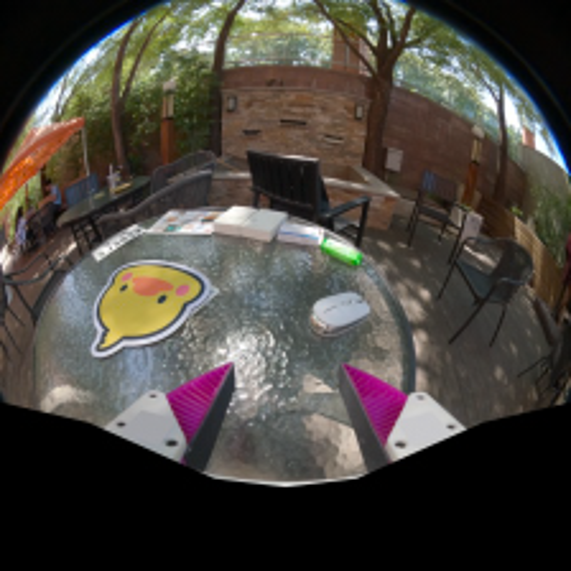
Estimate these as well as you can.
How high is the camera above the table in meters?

0.249 metres

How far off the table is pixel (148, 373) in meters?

0.000 metres

